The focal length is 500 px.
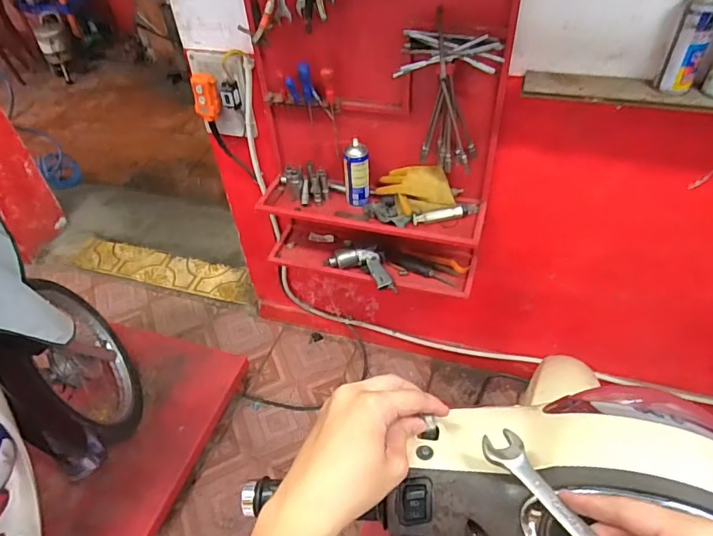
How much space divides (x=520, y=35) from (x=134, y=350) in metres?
1.455

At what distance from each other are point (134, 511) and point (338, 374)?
75.0cm

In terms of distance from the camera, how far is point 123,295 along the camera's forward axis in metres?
2.053

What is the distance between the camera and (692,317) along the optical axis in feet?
4.399

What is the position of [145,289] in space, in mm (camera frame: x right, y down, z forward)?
(-875, 89, 2063)

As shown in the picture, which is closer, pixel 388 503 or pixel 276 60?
pixel 388 503

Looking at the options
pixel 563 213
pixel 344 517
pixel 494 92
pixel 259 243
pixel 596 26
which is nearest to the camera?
pixel 344 517

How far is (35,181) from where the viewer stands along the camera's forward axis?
6.851ft

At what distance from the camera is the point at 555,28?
98.1cm

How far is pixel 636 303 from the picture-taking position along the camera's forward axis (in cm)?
136.4

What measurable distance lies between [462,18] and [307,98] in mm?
393

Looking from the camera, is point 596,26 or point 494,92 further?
point 494,92

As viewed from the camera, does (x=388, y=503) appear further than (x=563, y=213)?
No

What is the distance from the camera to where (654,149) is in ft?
3.586

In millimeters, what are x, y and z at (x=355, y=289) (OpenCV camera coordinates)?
(-4, 74, 1707)

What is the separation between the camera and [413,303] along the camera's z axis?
1.680 m

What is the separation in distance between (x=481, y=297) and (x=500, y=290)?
0.226 feet

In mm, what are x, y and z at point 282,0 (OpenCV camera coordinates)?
(-156, -564, 1049)

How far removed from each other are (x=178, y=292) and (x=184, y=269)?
0.120m

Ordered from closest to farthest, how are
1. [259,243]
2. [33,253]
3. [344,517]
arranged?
[344,517] < [259,243] < [33,253]

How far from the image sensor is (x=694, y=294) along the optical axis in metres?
1.290

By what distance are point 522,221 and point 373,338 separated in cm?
72.0

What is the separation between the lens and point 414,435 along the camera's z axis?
16.27 inches
